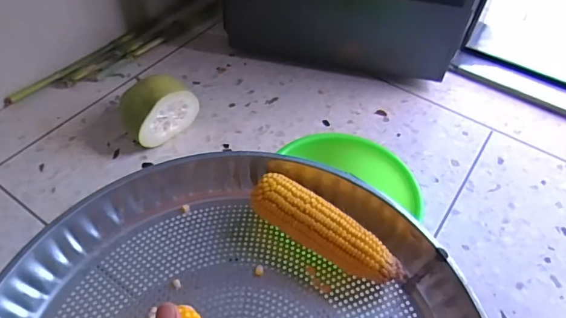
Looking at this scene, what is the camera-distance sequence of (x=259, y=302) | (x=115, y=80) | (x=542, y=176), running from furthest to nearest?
(x=115, y=80), (x=542, y=176), (x=259, y=302)

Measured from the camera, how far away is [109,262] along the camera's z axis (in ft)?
1.660

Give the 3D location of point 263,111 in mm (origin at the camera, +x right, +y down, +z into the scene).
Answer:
(-54, -134, 1194)

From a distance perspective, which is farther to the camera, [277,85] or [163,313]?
[277,85]

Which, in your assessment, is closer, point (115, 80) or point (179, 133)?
point (179, 133)

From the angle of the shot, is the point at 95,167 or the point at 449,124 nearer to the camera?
the point at 95,167

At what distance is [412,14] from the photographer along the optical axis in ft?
3.783

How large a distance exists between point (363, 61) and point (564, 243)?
2.292ft

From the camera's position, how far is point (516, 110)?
1267 millimetres

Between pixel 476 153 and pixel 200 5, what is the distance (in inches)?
40.17

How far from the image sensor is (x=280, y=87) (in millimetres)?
1260

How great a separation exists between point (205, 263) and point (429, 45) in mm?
957

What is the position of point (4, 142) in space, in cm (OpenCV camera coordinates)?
(-70.2, -4.0, 107.0)

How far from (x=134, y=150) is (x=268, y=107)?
37.9 centimetres

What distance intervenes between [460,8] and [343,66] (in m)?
0.357

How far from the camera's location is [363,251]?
18.60 inches

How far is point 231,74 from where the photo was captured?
129.5 centimetres

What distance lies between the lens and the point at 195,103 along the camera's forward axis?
3.606ft

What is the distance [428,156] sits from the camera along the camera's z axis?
1122mm

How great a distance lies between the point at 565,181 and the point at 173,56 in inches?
45.76

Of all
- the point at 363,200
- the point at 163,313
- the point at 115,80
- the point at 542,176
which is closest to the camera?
the point at 163,313

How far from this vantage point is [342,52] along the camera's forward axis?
1267mm

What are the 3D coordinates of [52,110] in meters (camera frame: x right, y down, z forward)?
(-0.628, -0.133, 1.156)
